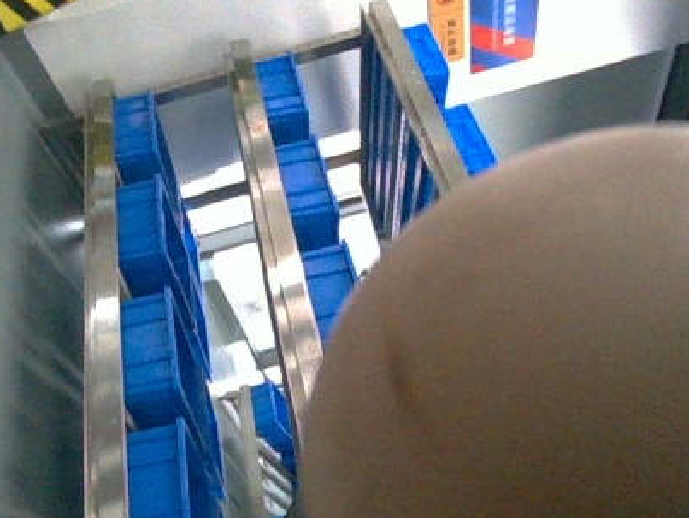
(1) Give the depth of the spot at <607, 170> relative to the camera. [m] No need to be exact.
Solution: 0.07 m
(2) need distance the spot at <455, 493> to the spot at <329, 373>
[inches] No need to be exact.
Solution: 1 in
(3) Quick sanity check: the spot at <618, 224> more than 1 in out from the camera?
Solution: yep
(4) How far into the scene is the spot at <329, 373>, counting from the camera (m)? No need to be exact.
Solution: 0.08 m
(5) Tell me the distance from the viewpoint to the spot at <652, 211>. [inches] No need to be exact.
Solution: 3 in
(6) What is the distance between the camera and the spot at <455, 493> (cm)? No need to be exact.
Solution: 6 cm
